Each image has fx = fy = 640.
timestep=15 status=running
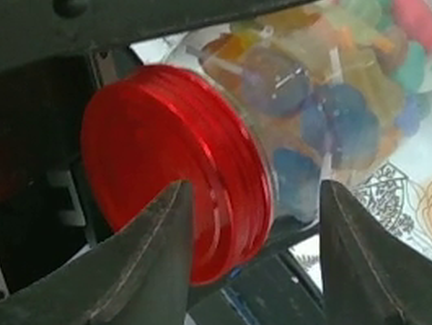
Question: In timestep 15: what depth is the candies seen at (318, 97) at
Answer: 7.3 in

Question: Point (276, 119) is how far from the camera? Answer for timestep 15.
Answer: 7.0 in

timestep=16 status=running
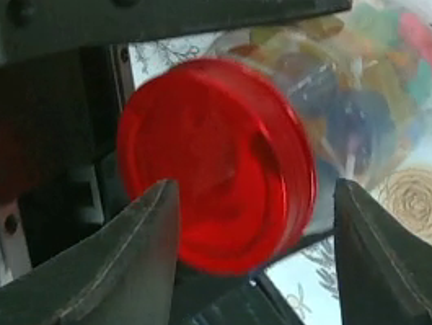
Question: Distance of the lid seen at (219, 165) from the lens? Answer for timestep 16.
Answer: 7.3 in

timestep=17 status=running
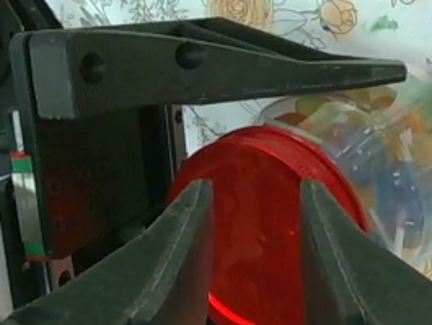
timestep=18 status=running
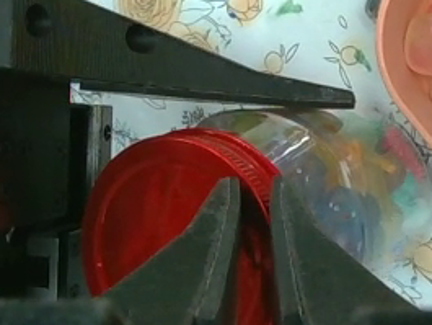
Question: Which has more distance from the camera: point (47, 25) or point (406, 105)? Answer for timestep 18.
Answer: point (406, 105)

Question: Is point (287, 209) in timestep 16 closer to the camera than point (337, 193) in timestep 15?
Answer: no

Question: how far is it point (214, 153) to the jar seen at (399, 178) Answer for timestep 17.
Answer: 2.5 in

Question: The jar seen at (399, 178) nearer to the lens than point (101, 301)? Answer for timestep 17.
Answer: no

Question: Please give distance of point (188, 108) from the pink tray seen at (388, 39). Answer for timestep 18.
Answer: 4.8 in

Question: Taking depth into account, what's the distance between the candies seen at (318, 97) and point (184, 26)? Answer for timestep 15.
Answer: 1.7 in

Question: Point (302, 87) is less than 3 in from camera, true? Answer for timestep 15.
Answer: no

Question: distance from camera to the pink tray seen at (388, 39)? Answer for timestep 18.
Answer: 8.7 in

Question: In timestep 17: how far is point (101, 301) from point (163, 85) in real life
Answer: 4.2 in

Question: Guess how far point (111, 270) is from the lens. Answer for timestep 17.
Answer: 3.7 in

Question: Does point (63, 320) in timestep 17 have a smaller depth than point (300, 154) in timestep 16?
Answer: yes

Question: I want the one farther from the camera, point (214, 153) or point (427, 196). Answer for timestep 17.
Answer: point (427, 196)

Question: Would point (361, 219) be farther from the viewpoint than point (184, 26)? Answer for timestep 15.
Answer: no

